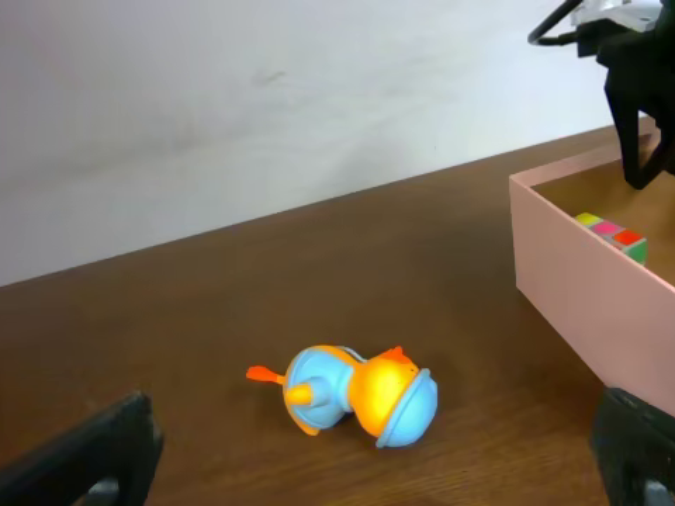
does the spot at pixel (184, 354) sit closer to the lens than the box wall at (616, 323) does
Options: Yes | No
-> No
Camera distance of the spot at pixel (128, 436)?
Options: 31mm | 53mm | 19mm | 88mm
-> 88mm
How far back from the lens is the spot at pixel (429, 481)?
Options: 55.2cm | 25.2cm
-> 25.2cm
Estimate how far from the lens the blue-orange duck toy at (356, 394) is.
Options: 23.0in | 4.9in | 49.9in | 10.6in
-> 10.6in
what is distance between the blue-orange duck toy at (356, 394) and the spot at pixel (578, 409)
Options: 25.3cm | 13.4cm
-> 13.4cm
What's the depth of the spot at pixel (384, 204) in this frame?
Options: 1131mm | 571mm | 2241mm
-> 571mm
